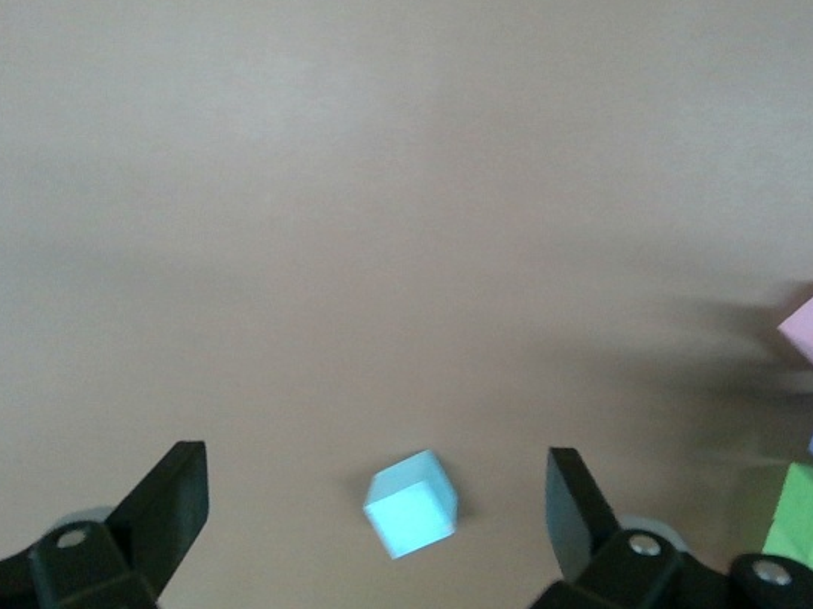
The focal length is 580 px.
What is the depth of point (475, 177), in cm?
52.5
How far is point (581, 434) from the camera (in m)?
0.556
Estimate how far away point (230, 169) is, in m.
0.544
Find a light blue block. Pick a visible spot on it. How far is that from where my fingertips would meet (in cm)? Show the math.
Where the fingertips would meet: pixel (377, 476), depth: about 16.4 cm
Light blue block: pixel (413, 504), depth: about 51.5 cm
Forward = object depth - fingertip depth = 51.5 - 16.4 = 35.1 cm
Right of the fingertips: about 0.9 cm
Down from the fingertips: about 15.8 cm
Straight-line distance = sqrt(forward^2 + right^2 + down^2) = sqrt(35.1^2 + 0.9^2 + 15.8^2) = 38.5 cm
